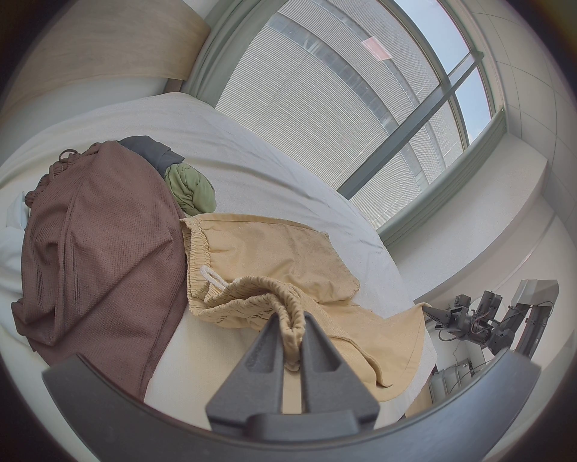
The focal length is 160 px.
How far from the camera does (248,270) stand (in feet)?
0.80

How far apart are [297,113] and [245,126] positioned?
399 mm

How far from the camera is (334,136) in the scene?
1.15 metres

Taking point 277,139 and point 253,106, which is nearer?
point 253,106

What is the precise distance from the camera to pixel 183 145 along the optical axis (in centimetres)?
36.2

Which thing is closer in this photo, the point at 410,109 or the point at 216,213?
the point at 216,213

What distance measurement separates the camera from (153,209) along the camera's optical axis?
0.588ft

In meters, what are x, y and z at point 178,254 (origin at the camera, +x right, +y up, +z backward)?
(-0.153, -0.032, -0.189)

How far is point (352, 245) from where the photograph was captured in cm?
68.6

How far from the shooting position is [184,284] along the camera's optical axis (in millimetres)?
184

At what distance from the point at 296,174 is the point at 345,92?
0.83 metres

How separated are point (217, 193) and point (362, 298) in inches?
20.51

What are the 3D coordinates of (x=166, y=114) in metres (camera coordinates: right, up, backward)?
(-0.470, 0.452, -0.412)

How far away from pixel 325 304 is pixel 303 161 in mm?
1226

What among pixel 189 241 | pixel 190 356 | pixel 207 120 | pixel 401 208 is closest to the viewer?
pixel 190 356

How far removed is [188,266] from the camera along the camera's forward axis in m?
0.18

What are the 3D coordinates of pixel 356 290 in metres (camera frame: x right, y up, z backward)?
(0.201, -0.176, -0.422)

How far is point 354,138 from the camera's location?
1.17m

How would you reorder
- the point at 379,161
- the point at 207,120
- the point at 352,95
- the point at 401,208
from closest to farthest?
the point at 207,120, the point at 352,95, the point at 379,161, the point at 401,208

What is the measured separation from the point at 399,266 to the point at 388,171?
119.1 centimetres

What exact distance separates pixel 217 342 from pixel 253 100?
1.30 meters

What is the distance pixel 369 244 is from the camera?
0.90m

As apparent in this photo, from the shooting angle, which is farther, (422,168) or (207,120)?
(422,168)
